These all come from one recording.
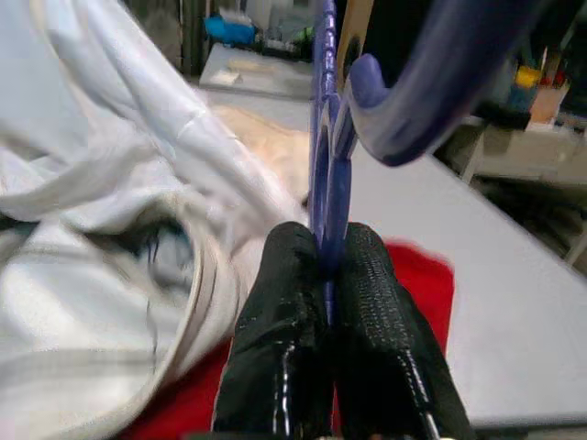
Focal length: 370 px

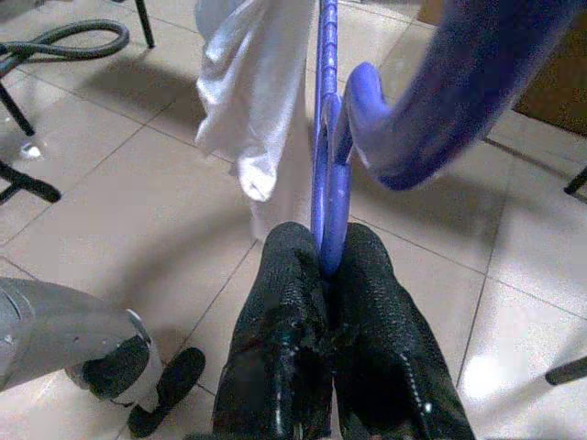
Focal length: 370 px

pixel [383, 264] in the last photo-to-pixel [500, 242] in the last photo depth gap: 912 mm
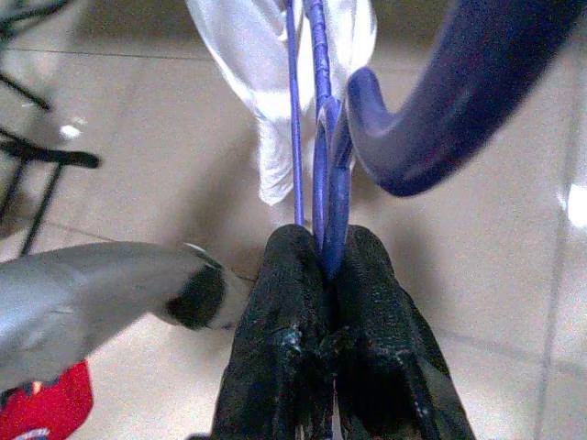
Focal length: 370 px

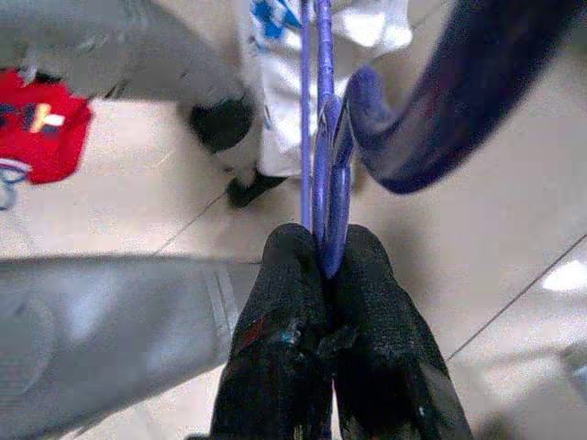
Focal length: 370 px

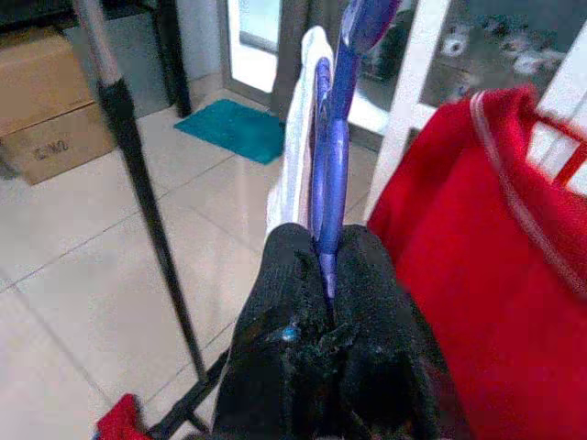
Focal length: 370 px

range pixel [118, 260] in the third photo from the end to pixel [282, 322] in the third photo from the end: 338 mm
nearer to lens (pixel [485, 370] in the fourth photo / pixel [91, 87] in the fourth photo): pixel [91, 87] in the fourth photo
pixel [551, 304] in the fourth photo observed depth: 714 mm
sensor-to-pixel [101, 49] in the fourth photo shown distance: 294 mm
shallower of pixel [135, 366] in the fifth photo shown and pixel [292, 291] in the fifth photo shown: pixel [292, 291] in the fifth photo shown
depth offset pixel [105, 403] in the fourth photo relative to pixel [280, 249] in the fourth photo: 107 mm
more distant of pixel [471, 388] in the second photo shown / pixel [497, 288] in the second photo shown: pixel [497, 288] in the second photo shown
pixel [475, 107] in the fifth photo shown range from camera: 222 mm
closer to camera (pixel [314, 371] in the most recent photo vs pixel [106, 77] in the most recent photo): pixel [314, 371] in the most recent photo
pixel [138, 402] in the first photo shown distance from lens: 128 mm
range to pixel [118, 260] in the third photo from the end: 355 mm
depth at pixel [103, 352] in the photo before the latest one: 181 mm
